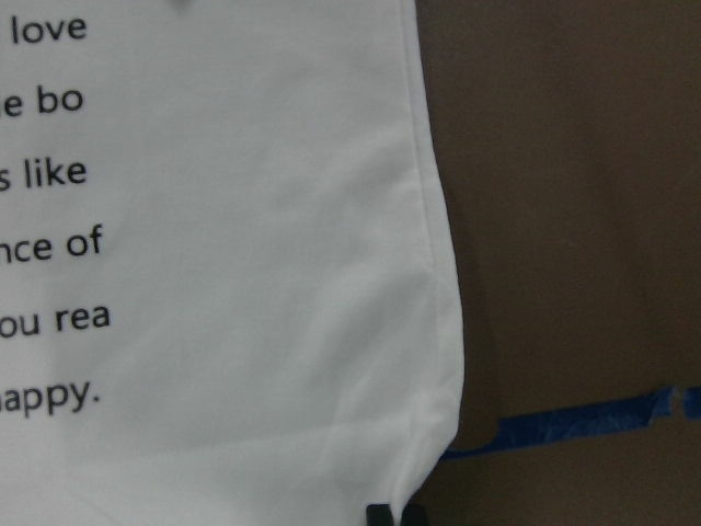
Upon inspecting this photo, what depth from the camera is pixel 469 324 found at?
0.160 metres

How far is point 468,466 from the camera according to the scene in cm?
15.9

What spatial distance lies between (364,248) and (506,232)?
0.046 metres

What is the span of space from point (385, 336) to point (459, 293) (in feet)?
0.090

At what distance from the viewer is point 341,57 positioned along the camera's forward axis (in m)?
0.160

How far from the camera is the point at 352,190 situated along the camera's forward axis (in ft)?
0.520

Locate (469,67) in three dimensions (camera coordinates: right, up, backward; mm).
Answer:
(38, 62, -162)

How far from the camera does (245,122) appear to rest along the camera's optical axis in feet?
0.520

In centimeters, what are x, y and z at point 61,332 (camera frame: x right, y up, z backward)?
(-8.9, -2.2, -15.5)

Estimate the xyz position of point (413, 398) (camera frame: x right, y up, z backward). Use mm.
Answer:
(19, -42, -156)

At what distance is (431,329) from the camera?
0.157 metres

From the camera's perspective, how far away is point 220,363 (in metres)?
0.156

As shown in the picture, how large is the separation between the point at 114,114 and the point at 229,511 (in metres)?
0.127

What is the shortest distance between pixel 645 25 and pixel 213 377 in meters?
0.178

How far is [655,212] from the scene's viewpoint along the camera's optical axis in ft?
0.532

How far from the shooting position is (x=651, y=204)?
16.2 centimetres

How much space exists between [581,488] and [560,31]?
14.6 centimetres

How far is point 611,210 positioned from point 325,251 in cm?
9.2
